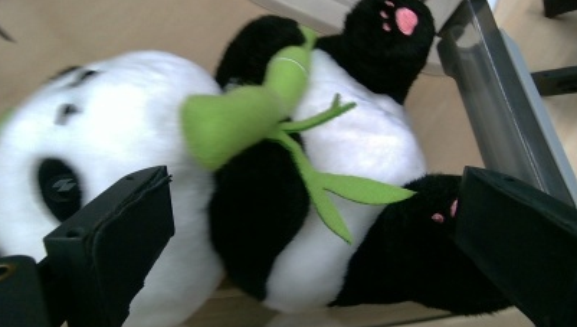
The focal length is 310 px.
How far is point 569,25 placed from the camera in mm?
301

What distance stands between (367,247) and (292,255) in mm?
29

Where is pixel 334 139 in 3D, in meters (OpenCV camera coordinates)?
(0.019, -0.010, 0.130)

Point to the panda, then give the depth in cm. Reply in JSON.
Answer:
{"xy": [340, 150], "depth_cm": 12.9}

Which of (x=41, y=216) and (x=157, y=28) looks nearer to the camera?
(x=41, y=216)

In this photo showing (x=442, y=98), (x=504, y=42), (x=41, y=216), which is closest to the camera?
(x=41, y=216)

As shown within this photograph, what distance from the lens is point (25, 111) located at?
0.119 m

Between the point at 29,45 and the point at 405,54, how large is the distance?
1.055 ft

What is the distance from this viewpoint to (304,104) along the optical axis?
0.134 m

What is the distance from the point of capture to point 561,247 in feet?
0.198

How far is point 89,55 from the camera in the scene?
27.3cm

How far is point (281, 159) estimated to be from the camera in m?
0.114

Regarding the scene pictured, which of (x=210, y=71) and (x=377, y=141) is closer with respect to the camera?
(x=377, y=141)

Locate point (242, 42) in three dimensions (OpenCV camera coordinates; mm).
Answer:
(-22, -58, 148)

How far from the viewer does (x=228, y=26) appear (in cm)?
28.8

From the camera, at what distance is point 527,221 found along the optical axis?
6.8 cm

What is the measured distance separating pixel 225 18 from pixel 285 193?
0.238 metres
